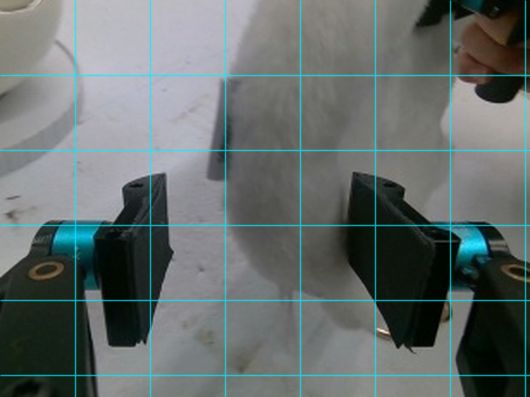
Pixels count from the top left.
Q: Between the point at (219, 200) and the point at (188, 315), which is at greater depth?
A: The point at (219, 200).
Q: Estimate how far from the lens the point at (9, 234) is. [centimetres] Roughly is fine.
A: Approximately 15 centimeters.
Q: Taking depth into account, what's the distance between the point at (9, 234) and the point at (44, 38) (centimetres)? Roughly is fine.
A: Approximately 9 centimeters.
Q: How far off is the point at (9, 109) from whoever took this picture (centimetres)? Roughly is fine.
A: Approximately 18 centimeters.
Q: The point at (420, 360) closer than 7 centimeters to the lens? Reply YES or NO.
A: NO.
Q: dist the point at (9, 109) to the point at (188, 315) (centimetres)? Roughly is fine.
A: Approximately 14 centimeters.
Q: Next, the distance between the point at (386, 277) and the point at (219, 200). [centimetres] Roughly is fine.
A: Approximately 13 centimeters.
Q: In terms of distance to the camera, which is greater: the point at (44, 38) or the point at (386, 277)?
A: The point at (44, 38).
